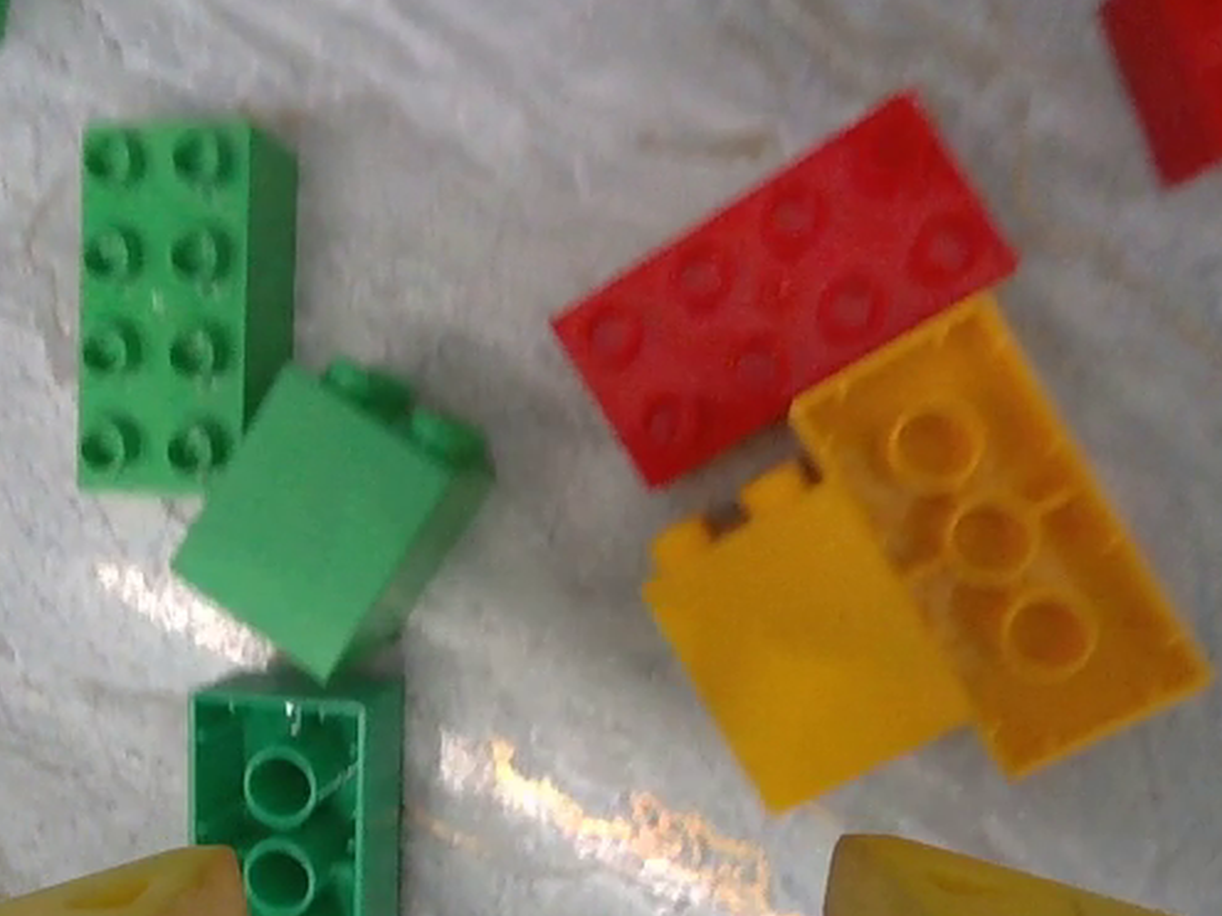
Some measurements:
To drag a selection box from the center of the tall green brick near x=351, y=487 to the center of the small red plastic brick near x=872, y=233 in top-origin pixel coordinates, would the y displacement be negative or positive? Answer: negative
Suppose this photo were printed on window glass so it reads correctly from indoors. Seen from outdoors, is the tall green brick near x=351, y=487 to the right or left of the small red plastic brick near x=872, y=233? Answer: right
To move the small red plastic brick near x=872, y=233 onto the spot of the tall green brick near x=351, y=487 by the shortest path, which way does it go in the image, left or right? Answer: left
